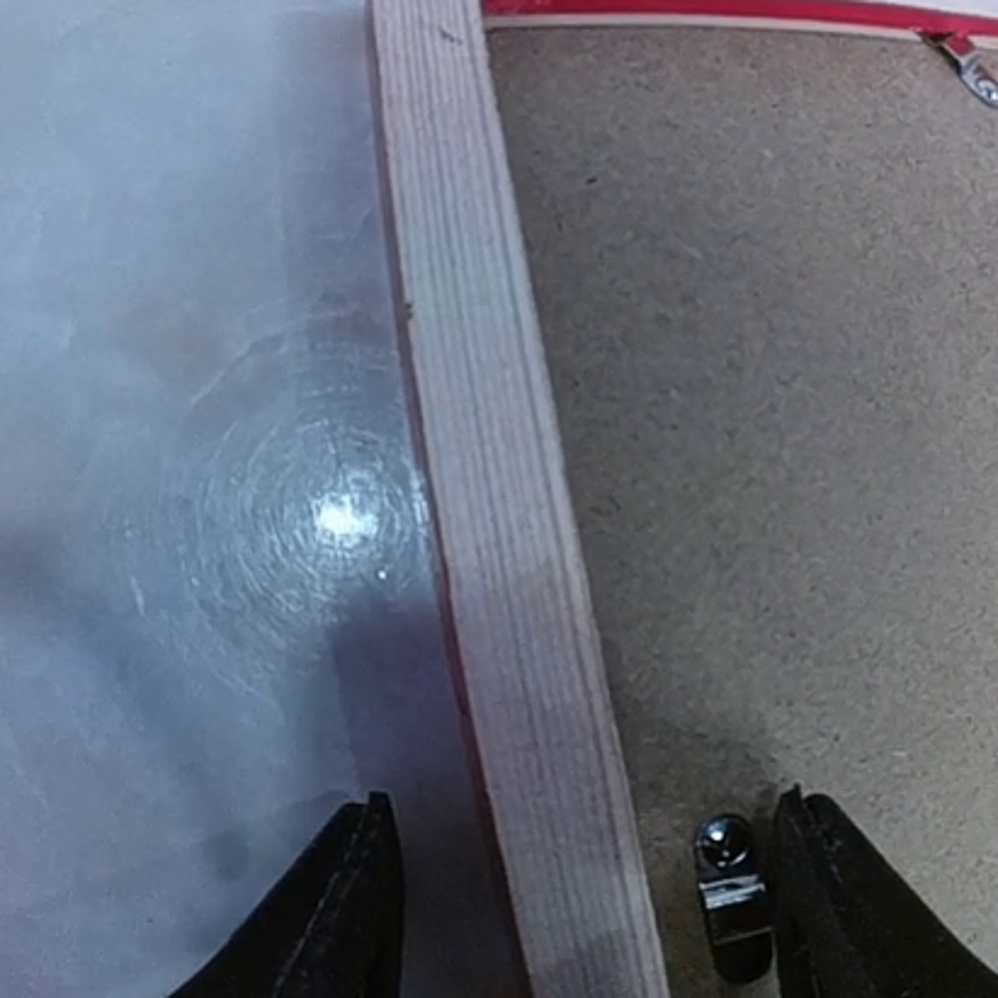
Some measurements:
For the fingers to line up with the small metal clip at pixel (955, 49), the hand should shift 2.8 in right.
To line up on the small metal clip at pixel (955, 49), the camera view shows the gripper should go up.
